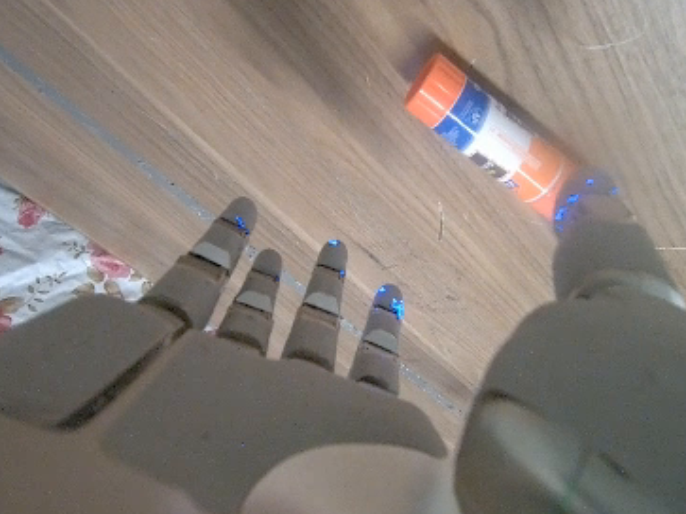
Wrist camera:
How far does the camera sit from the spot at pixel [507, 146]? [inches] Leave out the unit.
7.7
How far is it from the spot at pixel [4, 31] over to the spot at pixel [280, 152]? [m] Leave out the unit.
0.211
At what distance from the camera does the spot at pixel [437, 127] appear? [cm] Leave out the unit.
19.9
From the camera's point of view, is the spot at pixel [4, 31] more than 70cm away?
no
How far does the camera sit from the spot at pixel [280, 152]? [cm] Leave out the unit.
29.2
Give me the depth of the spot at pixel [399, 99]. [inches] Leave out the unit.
8.9
